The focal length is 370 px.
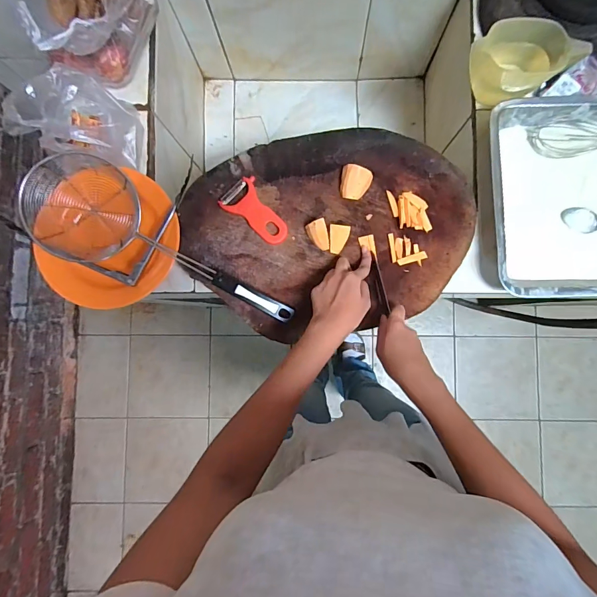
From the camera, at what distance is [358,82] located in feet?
2.82

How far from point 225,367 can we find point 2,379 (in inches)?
24.97

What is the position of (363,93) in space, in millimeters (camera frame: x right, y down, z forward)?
(158, -494, 860)

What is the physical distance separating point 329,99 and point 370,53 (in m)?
0.13

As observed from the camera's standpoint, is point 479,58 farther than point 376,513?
Yes

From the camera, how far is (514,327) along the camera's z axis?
127.5cm

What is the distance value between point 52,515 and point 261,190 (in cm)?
132.5

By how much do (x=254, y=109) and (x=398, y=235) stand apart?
0.55 meters

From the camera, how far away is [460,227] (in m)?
0.55

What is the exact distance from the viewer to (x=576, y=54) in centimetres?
47.8

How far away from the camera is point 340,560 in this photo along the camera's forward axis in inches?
8.12

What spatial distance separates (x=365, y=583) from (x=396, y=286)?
408mm

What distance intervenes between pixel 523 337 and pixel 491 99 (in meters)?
0.98

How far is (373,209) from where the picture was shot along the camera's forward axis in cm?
55.0

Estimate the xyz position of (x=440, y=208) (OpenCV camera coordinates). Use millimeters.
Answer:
(216, -138, 547)

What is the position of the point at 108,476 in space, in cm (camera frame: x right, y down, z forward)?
(-64.4, 60.3, 131.1)

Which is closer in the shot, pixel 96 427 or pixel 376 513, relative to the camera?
pixel 376 513

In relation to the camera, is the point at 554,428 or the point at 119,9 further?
the point at 554,428

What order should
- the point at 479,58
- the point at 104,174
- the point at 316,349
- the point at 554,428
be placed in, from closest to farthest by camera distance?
the point at 316,349 → the point at 479,58 → the point at 104,174 → the point at 554,428

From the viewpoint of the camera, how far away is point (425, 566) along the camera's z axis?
19.9 centimetres

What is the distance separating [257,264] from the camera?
1.836 feet

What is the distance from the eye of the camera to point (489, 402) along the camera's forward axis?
1301mm

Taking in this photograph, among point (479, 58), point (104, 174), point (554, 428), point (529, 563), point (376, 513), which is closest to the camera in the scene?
point (529, 563)
